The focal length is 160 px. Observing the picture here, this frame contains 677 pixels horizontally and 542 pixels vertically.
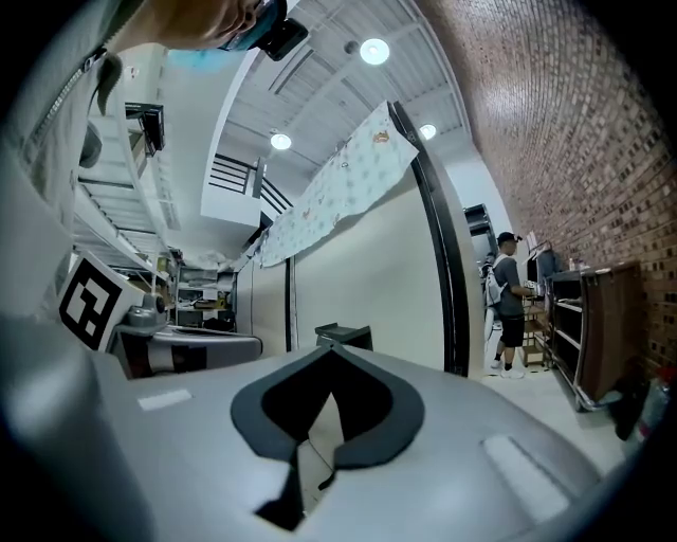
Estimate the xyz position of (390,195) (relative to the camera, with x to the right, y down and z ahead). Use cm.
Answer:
(15.9, -21.0, 42.7)

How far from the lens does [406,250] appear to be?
382 millimetres

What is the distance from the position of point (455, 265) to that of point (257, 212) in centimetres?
315.7

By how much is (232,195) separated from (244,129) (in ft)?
8.295

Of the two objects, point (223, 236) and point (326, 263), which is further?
point (223, 236)

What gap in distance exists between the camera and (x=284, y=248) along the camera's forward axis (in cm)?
105.8

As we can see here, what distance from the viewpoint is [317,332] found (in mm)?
528

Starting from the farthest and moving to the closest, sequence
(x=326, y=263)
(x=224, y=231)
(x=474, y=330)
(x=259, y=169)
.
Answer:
(x=259, y=169) > (x=224, y=231) > (x=326, y=263) > (x=474, y=330)

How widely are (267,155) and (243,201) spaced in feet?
8.232

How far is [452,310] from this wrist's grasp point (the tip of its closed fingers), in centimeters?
30.9

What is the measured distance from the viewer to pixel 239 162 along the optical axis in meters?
2.652

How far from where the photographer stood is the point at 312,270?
0.814 m

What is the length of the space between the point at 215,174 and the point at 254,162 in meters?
1.378

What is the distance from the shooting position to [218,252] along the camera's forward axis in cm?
282.5

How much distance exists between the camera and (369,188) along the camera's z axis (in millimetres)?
484

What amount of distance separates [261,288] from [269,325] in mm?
359

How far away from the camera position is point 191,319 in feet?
7.745

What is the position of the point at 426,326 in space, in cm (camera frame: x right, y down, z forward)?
(20.5, 13.3, 32.2)

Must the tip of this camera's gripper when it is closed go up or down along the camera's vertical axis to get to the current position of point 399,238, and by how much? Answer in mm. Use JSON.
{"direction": "up", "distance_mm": 130}

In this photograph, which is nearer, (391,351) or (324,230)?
(391,351)

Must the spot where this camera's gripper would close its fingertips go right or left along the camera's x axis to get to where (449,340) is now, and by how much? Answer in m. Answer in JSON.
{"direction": "right", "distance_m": 0.245}

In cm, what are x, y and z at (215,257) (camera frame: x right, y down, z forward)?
(-235.7, -19.3, 268.5)

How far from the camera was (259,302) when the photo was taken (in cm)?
140.5

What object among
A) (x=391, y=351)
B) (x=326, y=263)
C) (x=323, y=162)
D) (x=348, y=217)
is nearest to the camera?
(x=391, y=351)

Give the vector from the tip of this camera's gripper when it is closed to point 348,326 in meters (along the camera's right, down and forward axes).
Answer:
(0.052, 0.158, 0.444)

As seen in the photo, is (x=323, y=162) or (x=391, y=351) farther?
(x=323, y=162)

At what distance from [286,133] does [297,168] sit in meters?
1.312
